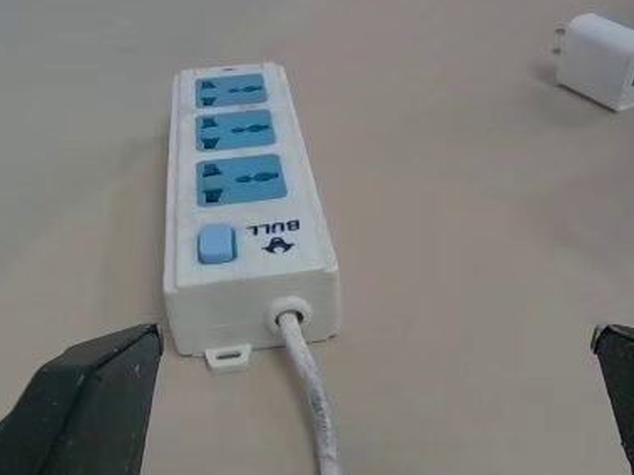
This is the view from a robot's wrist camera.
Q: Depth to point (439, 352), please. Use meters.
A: 0.203 m
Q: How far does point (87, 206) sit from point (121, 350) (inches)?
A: 8.1 in
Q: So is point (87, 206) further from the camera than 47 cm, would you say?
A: no
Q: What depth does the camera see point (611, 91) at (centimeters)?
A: 32.7 cm
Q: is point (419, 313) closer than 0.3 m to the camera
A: yes
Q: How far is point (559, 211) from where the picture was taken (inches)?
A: 10.4 in
